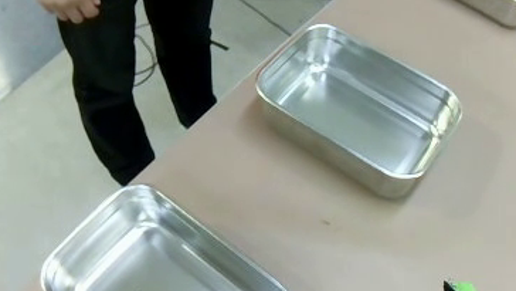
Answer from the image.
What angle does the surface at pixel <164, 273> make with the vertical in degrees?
89
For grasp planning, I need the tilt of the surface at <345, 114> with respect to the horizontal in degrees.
1
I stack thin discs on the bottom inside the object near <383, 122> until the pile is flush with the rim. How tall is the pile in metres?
0.049
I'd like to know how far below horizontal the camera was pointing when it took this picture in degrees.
56
